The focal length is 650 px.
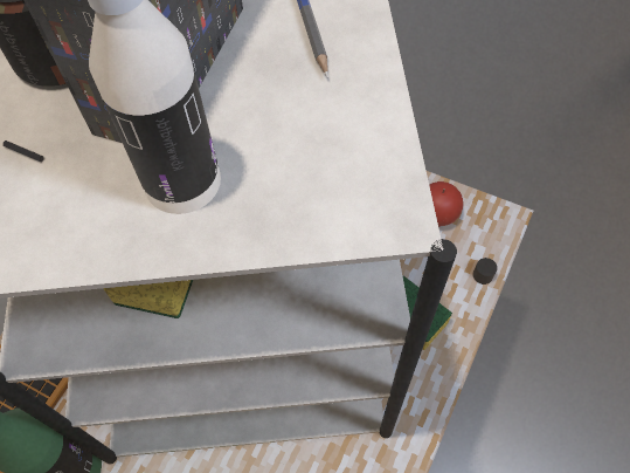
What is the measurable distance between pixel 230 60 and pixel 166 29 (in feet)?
0.62

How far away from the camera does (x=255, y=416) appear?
3.026 feet

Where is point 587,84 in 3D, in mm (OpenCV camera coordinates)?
(846, -470, 2078)

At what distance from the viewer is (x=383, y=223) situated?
1.511 feet

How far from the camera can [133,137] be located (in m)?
0.39

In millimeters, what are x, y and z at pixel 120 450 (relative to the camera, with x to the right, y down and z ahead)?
(-272, 300, 902)

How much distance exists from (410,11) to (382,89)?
1877 millimetres

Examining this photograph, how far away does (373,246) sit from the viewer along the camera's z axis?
451mm

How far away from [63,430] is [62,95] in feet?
1.31

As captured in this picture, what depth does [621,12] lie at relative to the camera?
7.309 feet

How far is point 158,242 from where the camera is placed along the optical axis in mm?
456

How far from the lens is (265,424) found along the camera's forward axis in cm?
91.6

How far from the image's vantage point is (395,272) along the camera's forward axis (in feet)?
2.09

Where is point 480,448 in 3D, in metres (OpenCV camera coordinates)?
(0.389, 0.498, 1.542)

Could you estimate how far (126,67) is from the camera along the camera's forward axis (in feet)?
1.14

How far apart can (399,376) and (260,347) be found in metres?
0.16
